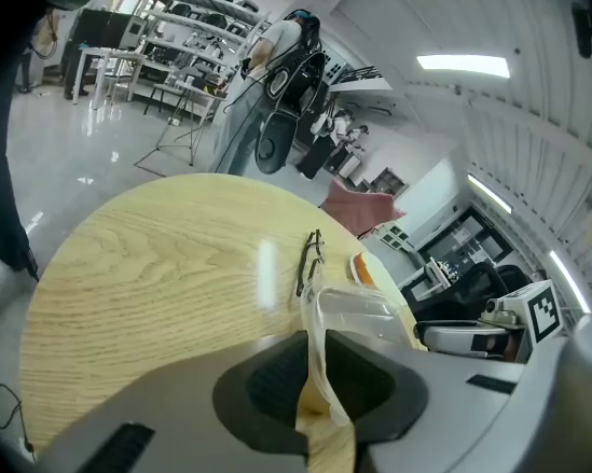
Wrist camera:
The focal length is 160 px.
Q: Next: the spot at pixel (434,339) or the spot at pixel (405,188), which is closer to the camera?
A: spot at pixel (434,339)
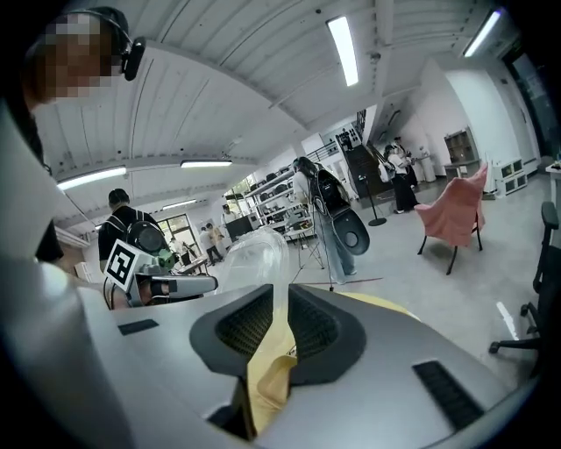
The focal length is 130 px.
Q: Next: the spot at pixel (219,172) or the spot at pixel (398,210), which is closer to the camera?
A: spot at pixel (398,210)
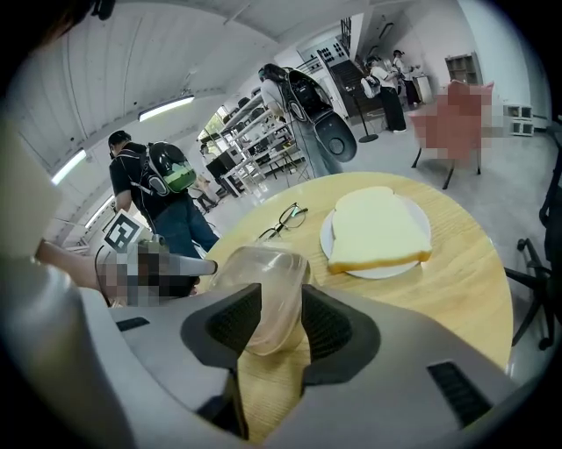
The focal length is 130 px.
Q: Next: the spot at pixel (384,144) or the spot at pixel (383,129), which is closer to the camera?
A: spot at pixel (384,144)
